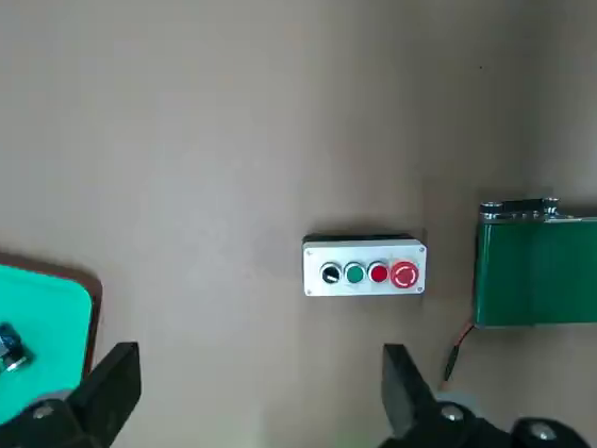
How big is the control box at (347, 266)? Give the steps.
Actual size: about 17.0 cm
Edge pixels: (302, 267), (425, 265)
Size in the image = sqrt((425 - 302)^2 + (267 - 265)^2) = 123 px
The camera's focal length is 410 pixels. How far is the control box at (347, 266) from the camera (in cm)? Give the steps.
Depth = focal length * actual size / size in the image = 410 * 17.0 / 123 = 56.7 cm
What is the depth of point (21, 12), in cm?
57.6
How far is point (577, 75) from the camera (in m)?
0.589
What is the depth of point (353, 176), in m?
0.619
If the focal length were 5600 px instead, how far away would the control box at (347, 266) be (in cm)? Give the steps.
Depth = focal length * actual size / size in the image = 5600 * 17.0 / 123 = 774.0 cm
